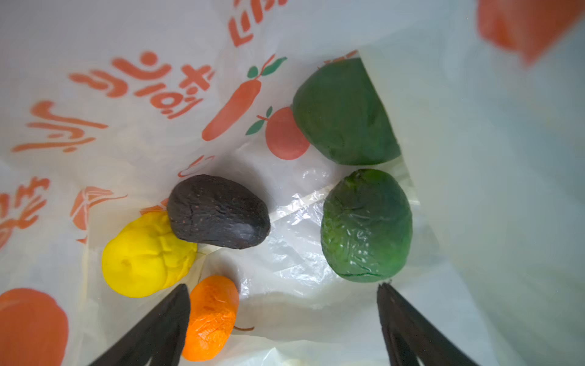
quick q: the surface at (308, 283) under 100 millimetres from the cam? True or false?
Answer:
False
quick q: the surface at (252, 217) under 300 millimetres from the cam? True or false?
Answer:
True
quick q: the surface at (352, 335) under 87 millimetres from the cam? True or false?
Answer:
False
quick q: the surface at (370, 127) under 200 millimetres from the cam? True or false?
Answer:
True
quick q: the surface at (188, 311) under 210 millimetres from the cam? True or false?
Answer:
True
